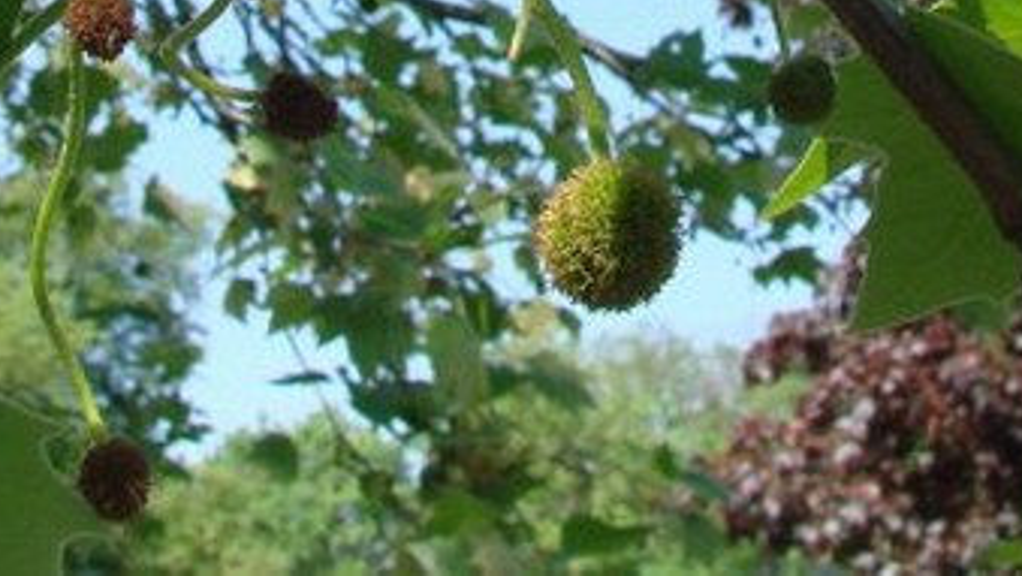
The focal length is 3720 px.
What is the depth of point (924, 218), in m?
0.641
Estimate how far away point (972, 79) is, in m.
0.609
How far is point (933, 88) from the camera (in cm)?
60.6
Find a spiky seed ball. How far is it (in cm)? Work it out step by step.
Position in the image: (610, 233)
Endpoints: (580, 306), (637, 161)
Apparent span = sqrt((637 - 580)**2 + (306 - 161)**2) = 156 px
True span ~ 2.6 cm
Depth = focal length * true span / apparent span = 3720 * 2.6 / 156 = 62.0 cm
